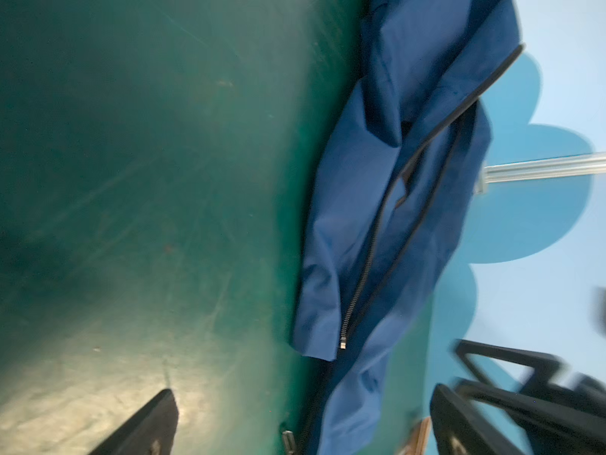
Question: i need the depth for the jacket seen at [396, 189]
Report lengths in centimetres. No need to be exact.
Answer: 26

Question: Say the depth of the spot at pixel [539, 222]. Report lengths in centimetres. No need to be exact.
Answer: 63

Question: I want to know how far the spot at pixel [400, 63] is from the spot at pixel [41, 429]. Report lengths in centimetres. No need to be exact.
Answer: 37

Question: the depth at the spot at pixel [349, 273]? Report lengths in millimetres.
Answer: 246

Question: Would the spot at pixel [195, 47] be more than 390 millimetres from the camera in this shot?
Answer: no

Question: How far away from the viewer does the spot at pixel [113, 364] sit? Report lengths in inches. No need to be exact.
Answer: 5

